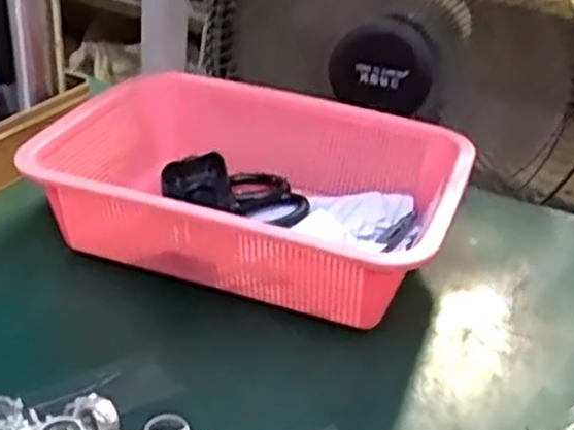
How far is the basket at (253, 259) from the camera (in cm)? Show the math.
Edges: (30, 138), (439, 251)
Physical size ≈ 32.2 cm
Apparent size = √((439 − 30)² + (251 − 138)²) = 424 px
Focal length ≈ 820 px
Depth = focal length × physical size ÷ apparent size = 820 × 32.2 ÷ 424 = 62.3 cm
